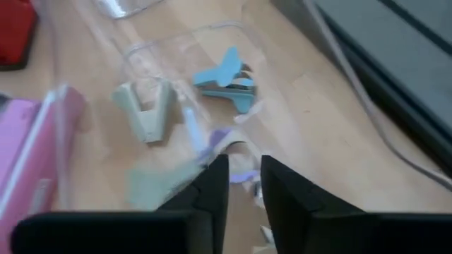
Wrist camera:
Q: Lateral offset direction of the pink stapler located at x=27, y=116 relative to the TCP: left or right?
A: Left.
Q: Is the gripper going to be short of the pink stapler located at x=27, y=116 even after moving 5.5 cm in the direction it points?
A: Yep.
